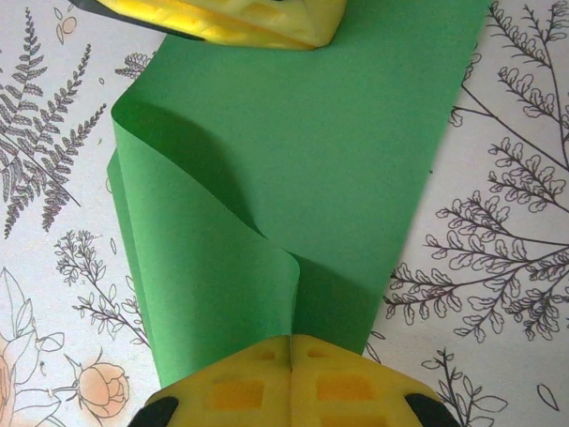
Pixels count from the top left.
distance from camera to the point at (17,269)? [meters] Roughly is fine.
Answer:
0.13 m
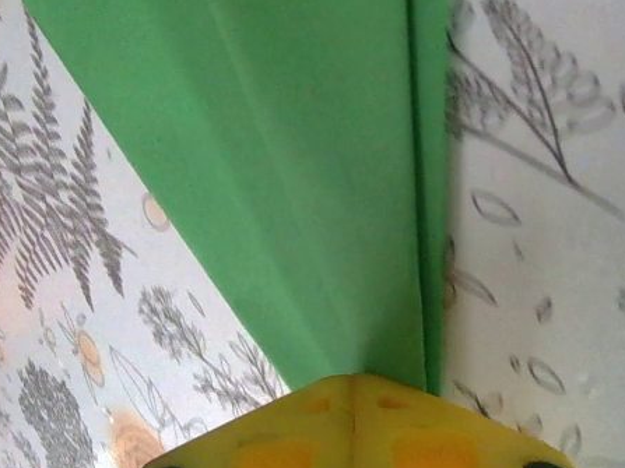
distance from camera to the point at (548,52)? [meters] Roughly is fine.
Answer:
0.06 m
